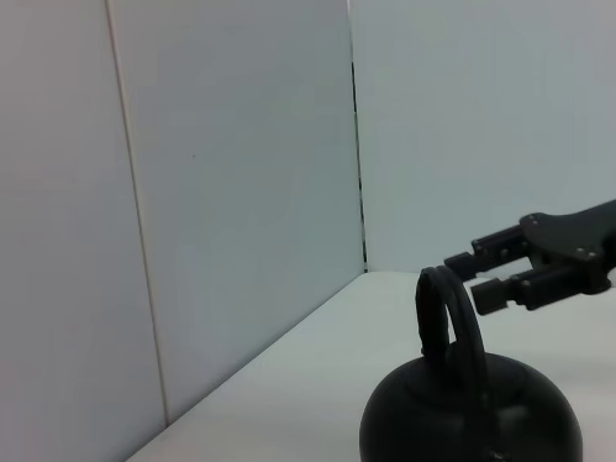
(1) Which of these is closer to the viewer: pixel (230, 66) or pixel (384, 455)? Tell me briefly.
Solution: Pixel (384, 455) sits closer.
(2) Which of these is closer to the viewer: pixel (12, 304) or pixel (273, 440)? Tell me briefly.
Solution: Pixel (12, 304) sits closer.
(3) Which of these is closer to the viewer: pixel (101, 430) or pixel (10, 297)? Tell me briefly.
Solution: Pixel (10, 297) sits closer.
(4) the depth at pixel (547, 290)? Tell me briefly.
Solution: Close to 453 mm.
(5) Pixel (101, 430) is how far from pixel (273, 440)? Tell me briefly.
Solution: Around 130 mm, point to point.
(6) Q: distance between pixel (10, 297) and pixel (384, 455)? Tell me briefly.
Solution: About 252 mm.
